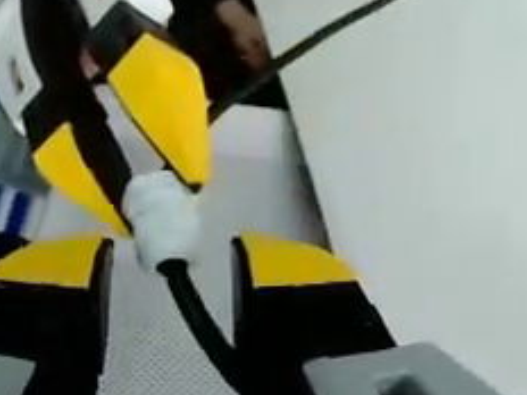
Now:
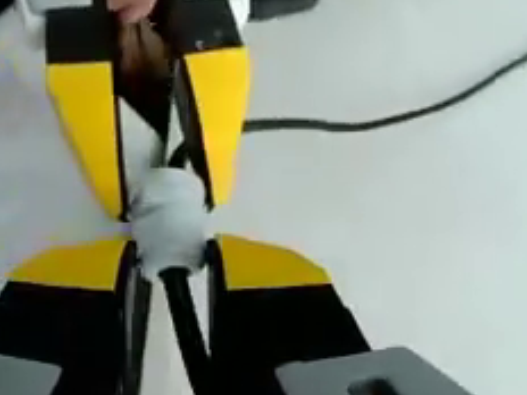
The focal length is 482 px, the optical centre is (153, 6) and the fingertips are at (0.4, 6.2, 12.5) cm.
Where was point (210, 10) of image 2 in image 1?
[111, 22]
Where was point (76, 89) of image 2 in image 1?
[54, 159]
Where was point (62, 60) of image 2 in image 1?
[40, 143]
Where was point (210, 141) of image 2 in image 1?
[160, 137]
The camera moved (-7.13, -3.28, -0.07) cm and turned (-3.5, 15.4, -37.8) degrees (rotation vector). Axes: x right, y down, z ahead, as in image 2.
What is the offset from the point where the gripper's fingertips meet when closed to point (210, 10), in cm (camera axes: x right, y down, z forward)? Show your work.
Match in image 1: (111, 22)
Lens distortion: small
With the camera's turn undone = (111, 22) rotated by (3.5, -15.4, 37.8) degrees = (-8, -80)
Parallax in x = -8 - 210 = -218 px
Pixels from centre = -8 - 153 = -161 px
Depth = (focal length · move right - pixels from centre · move ahead) / parallax = (482 · (-7.13) - (-161) · (-0.07)) / (-218) = (-3436.66 - 11.27) / (-218) = -3447.93 / (-218) = 15.8 cm
Right of the camera = (x - centre x) · depth / focal length = (210 - 153) · 15.8 / 482 = 1.9 cm
Down from the camera = (y - centre y) · depth / focal length = (10 - 6) · 15.8 / 482 = 0.1 cm
From the fingertips = (right, down, depth) - fingertips = (1.9, 0.1, 15.8) - (0.4, 6.2, 12.5) = (1.5, -6.1, 3.3) cm
Between the fingers? no
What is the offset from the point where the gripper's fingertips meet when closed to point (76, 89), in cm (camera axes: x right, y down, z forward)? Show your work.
Match in image 1: (54, 159)
Lens distortion: small
With the camera's turn undone = (54, 159) rotated by (3.5, -15.4, 37.8) degrees = (-156, -1)
Parallax in x = -156 - 76 = -232 px
Pixels from centre = -156 - 153 = -309 px
Depth = (focal length · move right - pixels from centre · move ahead) / parallax = (482 · (-7.13) - (-309) · (-0.07)) / (-232) = (-3436.66 - 21.63) / (-232) = -3458.29 / (-232) = 14.9 cm
Right of the camera = (x - centre x) · depth / focal length = (76 - 153) · 14.9 / 482 = -2.4 cm
Down from the camera = (y - centre y) · depth / focal length = (89 - 6) · 14.9 / 482 = 2.6 cm
From the fingertips = (right, down, depth) - fingertips = (-2.4, 2.6, 14.9) - (0.4, 6.2, 12.5) = (-2.8, -3.6, 2.4) cm
Between the fingers? no
